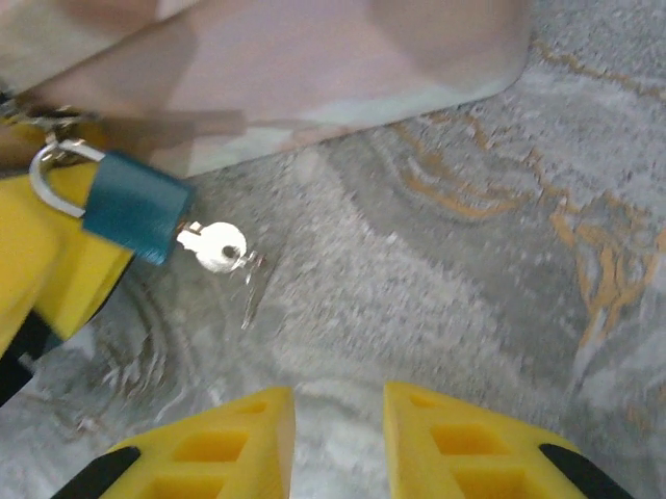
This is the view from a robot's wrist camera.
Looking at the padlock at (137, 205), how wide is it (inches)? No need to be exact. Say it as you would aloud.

one inch

